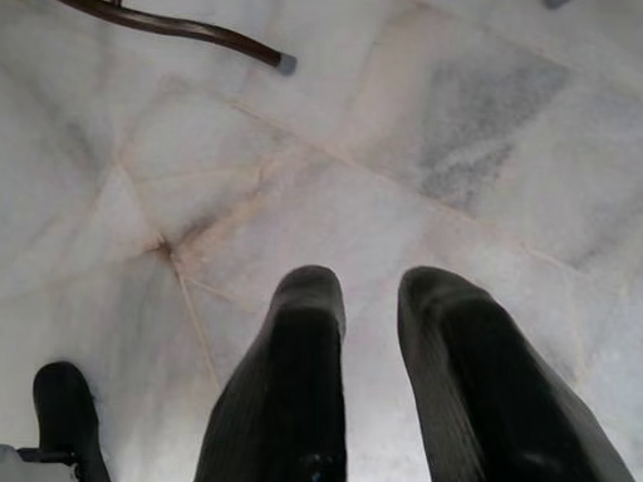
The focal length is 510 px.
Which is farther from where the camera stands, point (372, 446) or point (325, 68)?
point (325, 68)

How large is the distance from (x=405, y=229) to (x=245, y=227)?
214 mm

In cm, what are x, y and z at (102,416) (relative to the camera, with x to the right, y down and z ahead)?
(-28.4, 22.8, 64.1)

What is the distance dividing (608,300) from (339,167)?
0.390 meters

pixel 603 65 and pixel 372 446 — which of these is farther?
pixel 603 65

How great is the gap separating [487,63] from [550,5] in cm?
12.5

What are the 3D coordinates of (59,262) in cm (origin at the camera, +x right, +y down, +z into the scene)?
(-35.8, 3.0, 67.7)

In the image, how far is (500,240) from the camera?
0.685m

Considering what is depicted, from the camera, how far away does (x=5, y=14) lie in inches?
30.36

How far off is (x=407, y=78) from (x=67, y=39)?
1.659 ft

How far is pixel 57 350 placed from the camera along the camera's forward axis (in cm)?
65.7

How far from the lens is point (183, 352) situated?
0.654 m

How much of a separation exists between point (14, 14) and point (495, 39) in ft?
2.380

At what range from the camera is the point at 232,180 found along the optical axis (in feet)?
2.279

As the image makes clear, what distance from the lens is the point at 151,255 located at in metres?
0.677

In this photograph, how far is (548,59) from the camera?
28.56 inches

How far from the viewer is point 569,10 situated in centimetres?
73.8

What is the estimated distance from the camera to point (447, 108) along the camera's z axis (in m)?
0.712

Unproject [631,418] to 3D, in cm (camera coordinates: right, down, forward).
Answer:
(38.8, 22.3, 65.2)

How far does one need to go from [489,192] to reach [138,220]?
1.562 ft

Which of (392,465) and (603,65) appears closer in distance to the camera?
(392,465)
